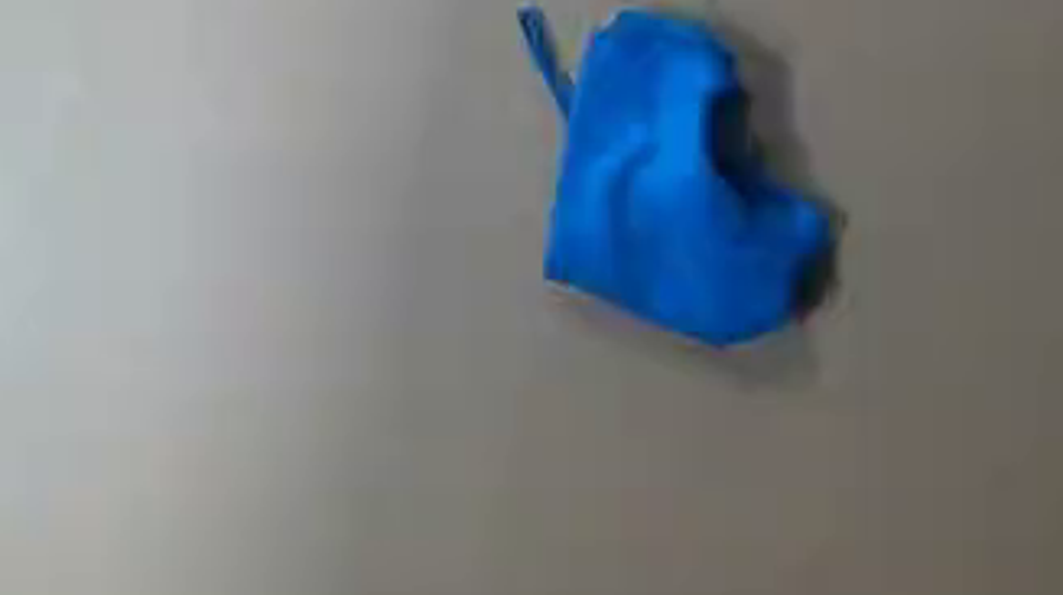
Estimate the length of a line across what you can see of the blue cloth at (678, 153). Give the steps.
True span ≈ 15.2 cm
Edges: (664, 13), (697, 336)
Span in the image = √((697 − 664)² + (336 − 13)²) = 325 px
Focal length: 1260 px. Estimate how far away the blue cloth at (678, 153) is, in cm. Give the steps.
Depth = focal length × true span ÷ span in the image = 1260 × 15.2 ÷ 325 = 58.9 cm
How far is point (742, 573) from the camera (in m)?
0.639
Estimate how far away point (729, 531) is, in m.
0.636
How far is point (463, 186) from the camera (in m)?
0.617
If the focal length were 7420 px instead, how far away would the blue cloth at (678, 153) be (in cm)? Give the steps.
Depth = focal length × true span ÷ span in the image = 7420 × 15.2 ÷ 325 = 347.0 cm
